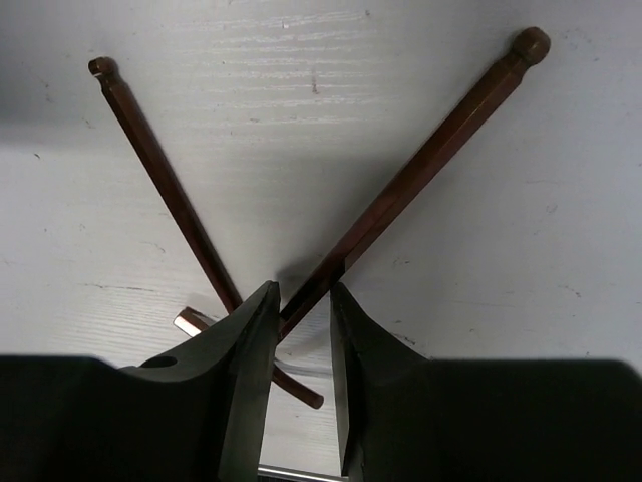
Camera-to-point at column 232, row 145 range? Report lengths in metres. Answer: That's 0.119 meters.
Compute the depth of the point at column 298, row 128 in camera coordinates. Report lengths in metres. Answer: That's 0.112 meters.
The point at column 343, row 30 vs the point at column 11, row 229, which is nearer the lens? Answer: The point at column 343, row 30 is the nearer one.
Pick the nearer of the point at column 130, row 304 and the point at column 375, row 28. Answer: The nearer one is the point at column 375, row 28.
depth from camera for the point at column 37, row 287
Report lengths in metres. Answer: Somewhere near 0.180 meters.
